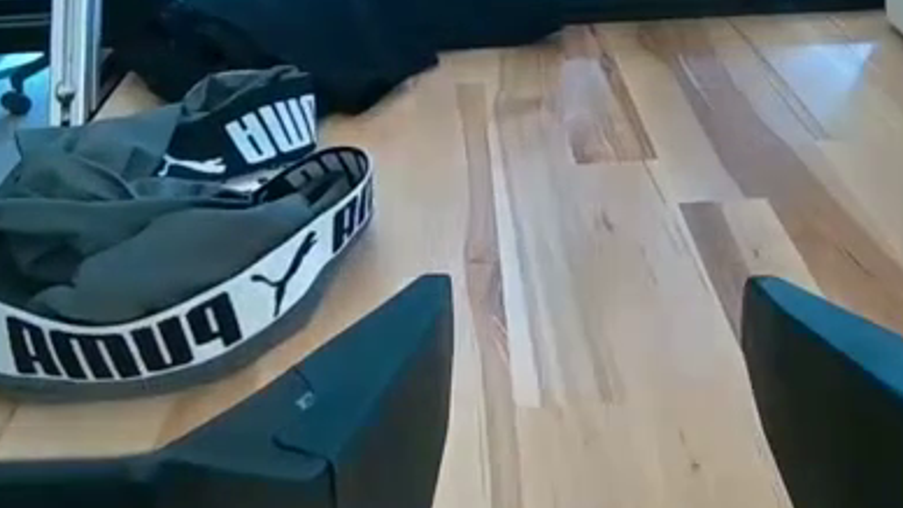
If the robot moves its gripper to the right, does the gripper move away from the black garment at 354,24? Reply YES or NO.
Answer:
YES
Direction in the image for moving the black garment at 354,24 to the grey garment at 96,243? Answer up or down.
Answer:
down
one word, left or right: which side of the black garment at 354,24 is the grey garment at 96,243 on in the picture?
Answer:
left
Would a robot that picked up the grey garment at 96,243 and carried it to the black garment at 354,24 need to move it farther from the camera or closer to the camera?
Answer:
farther
